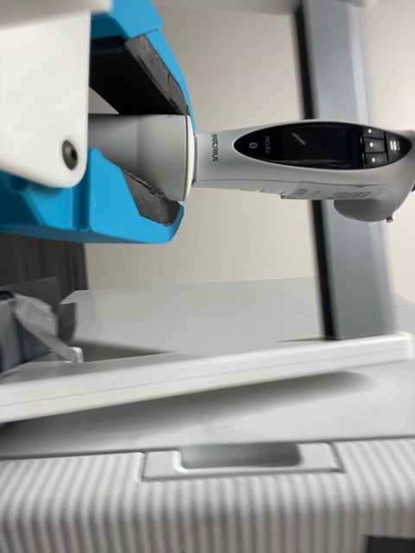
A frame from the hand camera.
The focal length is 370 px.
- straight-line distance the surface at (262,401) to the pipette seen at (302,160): 7.7 inches
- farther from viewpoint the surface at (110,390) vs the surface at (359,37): the surface at (359,37)
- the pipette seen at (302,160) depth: 4.7 inches
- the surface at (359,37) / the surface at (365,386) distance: 10.1 inches
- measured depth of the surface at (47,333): 11.8 inches
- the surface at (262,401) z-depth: 10.7 inches
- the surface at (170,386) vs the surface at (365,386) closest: the surface at (170,386)
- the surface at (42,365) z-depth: 9.6 inches
